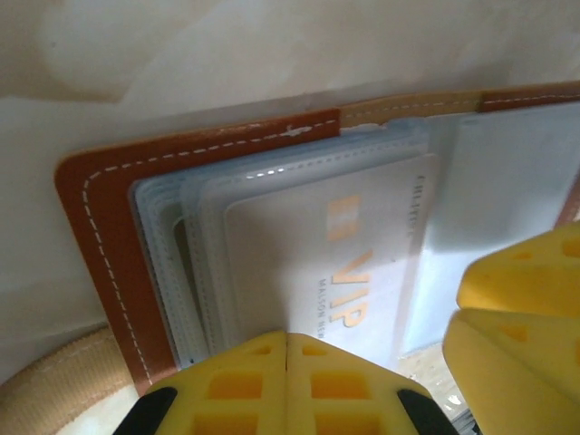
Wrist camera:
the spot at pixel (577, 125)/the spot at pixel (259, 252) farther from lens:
The spot at pixel (577, 125).
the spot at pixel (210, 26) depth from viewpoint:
0.062 m.
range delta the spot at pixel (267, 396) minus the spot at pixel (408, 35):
-0.021 m.
